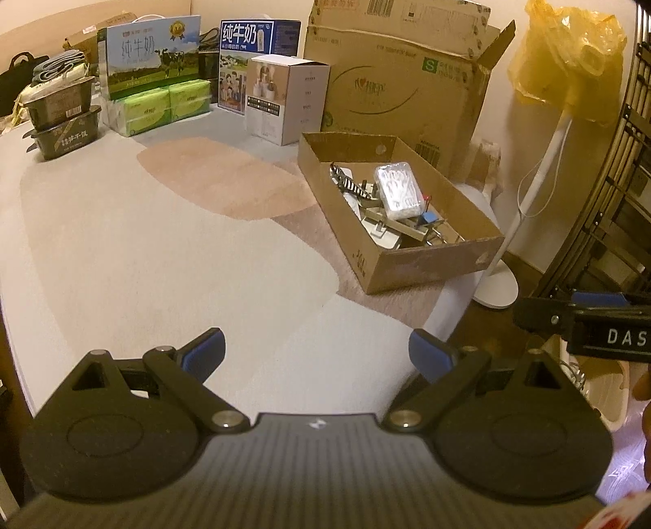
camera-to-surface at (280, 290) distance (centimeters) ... 33.7
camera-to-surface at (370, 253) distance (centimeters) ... 32.4
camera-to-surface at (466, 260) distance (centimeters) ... 36.7
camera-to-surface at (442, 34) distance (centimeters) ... 41.2
